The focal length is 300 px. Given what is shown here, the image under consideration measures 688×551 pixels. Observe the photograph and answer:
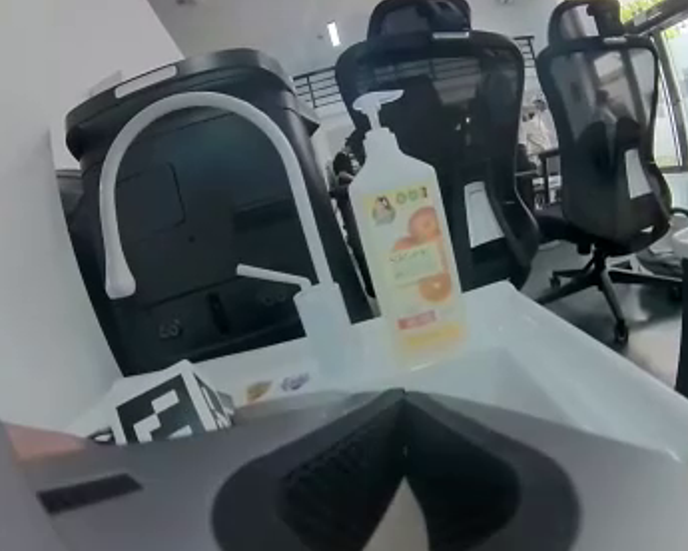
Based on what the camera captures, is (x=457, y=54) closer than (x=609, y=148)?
Yes

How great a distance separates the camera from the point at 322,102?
4329 millimetres

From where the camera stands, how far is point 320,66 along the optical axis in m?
4.111

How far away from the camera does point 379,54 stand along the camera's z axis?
0.547 meters

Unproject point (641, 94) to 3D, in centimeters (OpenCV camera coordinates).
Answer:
(92.5, -58.0, 56.3)

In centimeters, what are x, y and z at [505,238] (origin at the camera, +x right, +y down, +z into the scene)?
(40.6, -9.1, 68.4)

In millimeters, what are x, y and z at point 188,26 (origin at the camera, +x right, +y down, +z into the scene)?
(-2735, -3841, 3863)

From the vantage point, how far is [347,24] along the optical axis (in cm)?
384.6

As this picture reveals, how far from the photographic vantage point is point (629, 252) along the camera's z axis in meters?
0.715

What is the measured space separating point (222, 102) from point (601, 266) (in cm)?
129.0

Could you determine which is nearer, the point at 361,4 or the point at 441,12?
the point at 441,12

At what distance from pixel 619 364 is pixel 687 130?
500.8cm

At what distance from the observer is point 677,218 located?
84.5cm

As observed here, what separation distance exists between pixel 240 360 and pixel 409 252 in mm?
310

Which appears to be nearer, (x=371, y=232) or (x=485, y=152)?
(x=371, y=232)

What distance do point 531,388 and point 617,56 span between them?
104.2cm

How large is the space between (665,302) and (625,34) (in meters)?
1.003

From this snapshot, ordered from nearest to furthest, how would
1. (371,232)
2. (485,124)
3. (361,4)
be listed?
(371,232), (485,124), (361,4)

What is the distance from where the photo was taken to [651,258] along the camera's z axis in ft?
2.950

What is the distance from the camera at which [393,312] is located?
1.074 feet

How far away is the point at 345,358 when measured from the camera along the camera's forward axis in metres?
0.358

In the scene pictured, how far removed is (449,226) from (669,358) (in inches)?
32.00

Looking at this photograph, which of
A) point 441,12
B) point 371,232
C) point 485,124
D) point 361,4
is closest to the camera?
point 371,232
